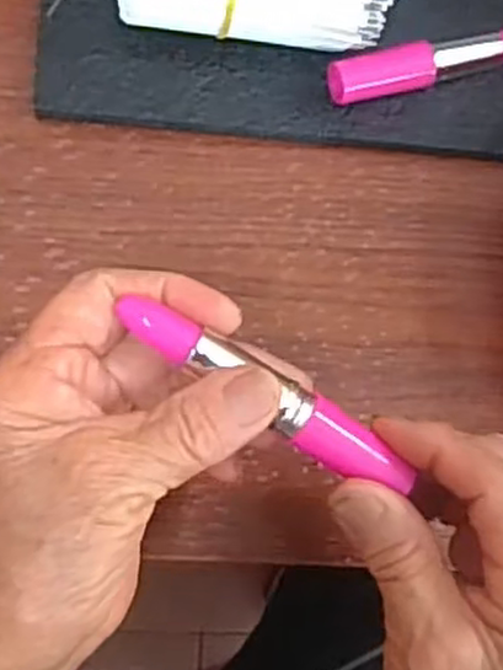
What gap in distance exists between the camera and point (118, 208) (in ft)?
1.18

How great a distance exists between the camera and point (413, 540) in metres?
0.27

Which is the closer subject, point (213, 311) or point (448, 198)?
point (213, 311)

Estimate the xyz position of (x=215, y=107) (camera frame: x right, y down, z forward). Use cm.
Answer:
(-1.5, -9.4, 36.5)

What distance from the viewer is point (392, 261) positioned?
0.38m

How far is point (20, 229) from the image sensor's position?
35.4 cm

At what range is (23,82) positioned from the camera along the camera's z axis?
1.206ft

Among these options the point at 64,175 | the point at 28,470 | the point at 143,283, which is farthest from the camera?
the point at 64,175

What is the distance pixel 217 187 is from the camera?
14.52 inches

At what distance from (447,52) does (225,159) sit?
0.336 ft

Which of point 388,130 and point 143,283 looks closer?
point 143,283

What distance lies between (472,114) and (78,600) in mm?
268

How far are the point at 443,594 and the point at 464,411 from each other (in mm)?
123

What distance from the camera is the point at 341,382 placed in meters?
0.36

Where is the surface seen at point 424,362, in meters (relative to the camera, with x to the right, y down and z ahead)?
(0.074, 0.012, 0.371)

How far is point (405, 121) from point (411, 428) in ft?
0.53

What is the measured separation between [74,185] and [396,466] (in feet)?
0.58

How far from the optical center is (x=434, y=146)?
383 millimetres

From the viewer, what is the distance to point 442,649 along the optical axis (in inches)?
9.86

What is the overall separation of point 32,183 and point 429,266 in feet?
0.56

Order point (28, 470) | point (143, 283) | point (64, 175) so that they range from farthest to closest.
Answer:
point (64, 175) → point (143, 283) → point (28, 470)

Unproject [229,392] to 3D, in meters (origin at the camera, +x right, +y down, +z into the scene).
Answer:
(-0.006, 0.017, 0.252)

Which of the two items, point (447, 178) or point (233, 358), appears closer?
point (233, 358)
